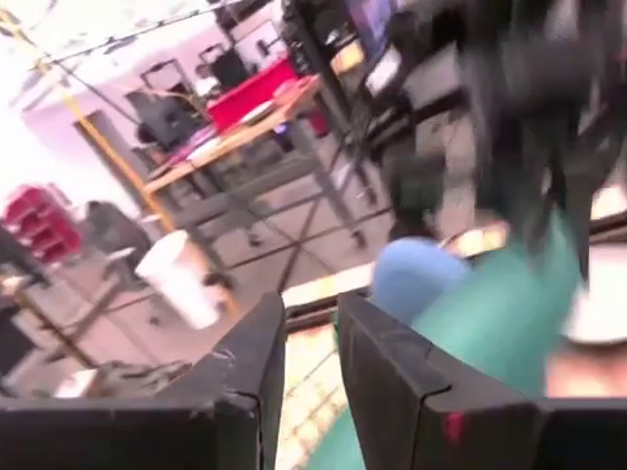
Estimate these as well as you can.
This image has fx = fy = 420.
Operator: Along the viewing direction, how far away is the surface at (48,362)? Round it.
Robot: 3.6 meters
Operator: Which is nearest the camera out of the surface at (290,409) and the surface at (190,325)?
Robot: the surface at (290,409)
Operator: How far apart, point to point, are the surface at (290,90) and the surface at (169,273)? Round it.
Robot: 1.4 meters
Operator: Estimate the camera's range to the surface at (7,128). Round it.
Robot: 4.0 meters
